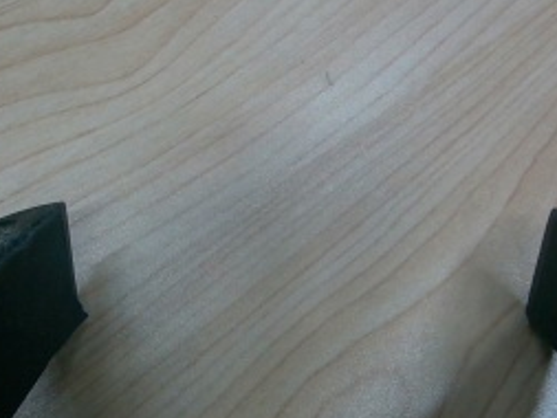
If you measured from the camera, would the point at column 64, row 276 or the point at column 278, row 155 be closer?
I'd say the point at column 64, row 276.
how far between the point at column 472, row 49 and the point at column 3, row 412
A rough figure will do.
The distance is about 13 cm.
Would you say the point at column 472, row 49 or the point at column 159, row 328 is farther from the camera?
That would be the point at column 472, row 49.
Please report the distance between the lens and the point at column 311, row 368. A rough figure will do.
That's 9 cm.
Tell me the distance from the viewpoint to the point at column 25, row 12. A rough figure will do.
The point at column 25, row 12 sits about 13 cm away.
The point at column 3, row 412 — depth? A rough figure will do.
6 cm from the camera.
